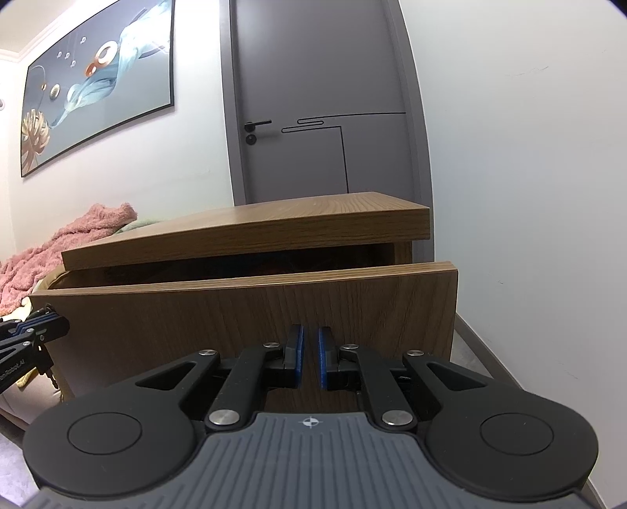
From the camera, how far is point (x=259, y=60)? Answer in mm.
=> 1160 mm
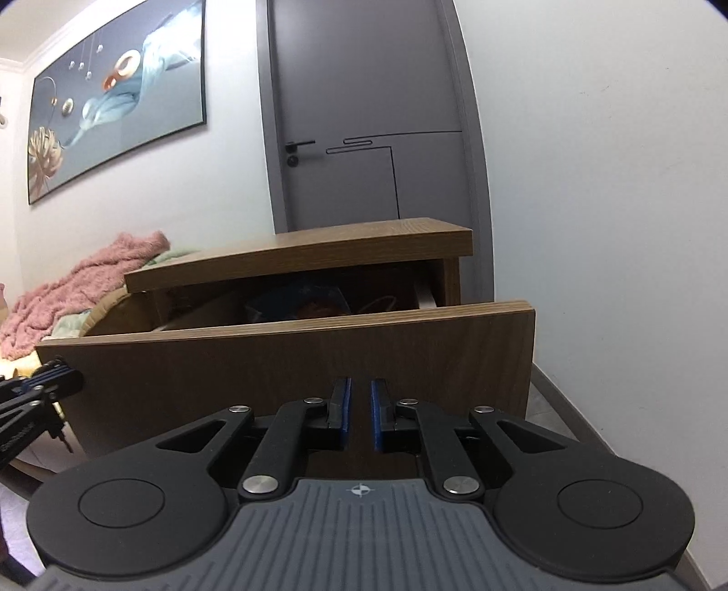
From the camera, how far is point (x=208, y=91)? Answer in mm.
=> 1197 mm
